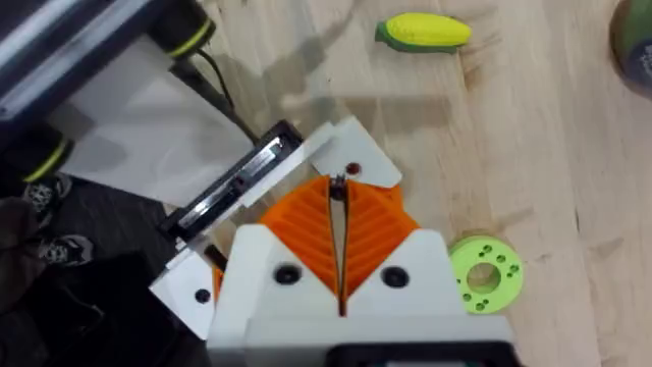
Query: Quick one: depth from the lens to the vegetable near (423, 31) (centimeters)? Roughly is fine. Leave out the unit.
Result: 36
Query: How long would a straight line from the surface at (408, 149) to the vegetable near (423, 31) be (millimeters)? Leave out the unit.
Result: 120
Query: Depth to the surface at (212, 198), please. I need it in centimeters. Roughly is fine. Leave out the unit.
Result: 22
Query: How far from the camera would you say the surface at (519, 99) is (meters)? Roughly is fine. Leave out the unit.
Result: 0.39
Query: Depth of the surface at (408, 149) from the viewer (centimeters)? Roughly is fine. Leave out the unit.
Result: 41
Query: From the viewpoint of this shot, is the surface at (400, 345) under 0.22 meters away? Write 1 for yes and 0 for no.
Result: 1
